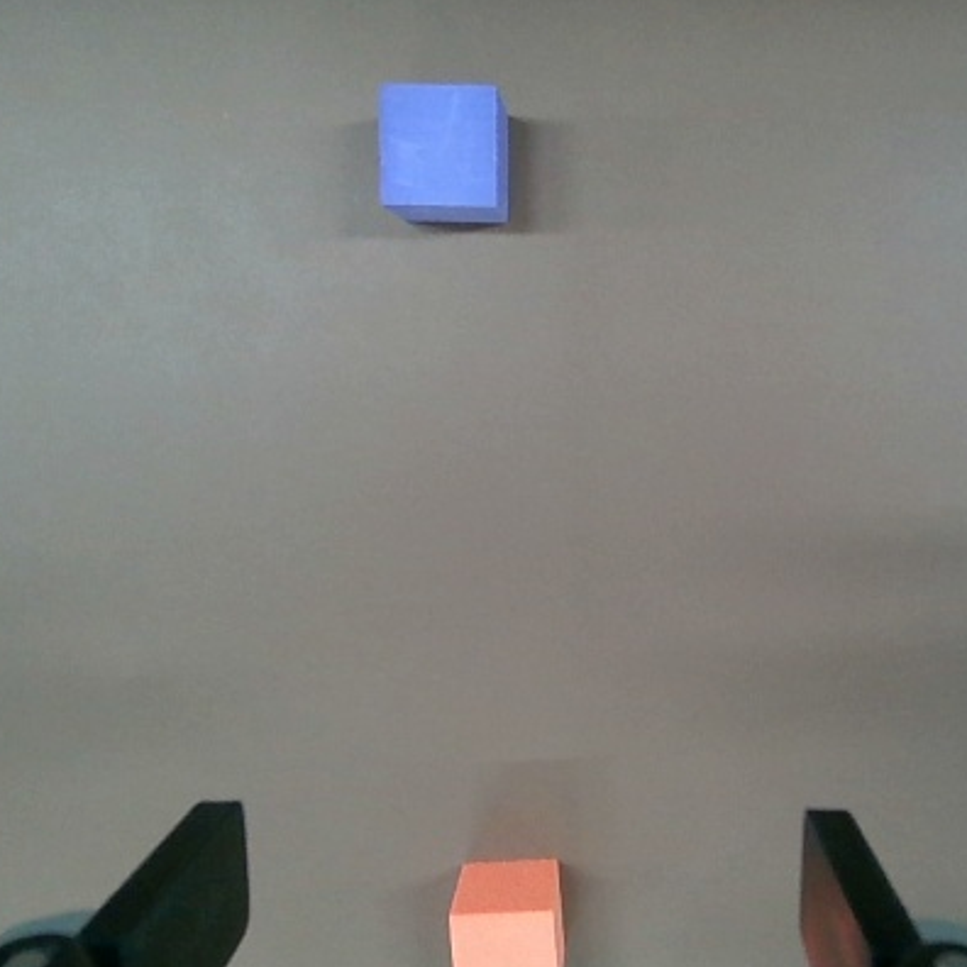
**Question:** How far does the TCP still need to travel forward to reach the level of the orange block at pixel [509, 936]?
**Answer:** Estimated 351 mm.

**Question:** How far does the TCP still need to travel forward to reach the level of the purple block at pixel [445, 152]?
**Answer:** Estimated 336 mm.

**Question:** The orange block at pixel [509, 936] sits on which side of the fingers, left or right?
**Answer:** Left, I think.

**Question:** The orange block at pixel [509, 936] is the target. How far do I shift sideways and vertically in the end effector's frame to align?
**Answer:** It's 35 mm to the left and 243 mm down in the gripper's frame.

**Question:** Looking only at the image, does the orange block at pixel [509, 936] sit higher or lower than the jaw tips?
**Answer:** In the image, the orange block at pixel [509, 936] appears lower than the jaw tips.

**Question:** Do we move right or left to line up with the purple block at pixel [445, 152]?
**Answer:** My answer: left.

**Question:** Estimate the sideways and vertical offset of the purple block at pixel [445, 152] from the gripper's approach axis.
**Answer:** To line the gripper up with the purple block at pixel [445, 152] in its own frame, it should move 61 mm to the left and 188 mm up.

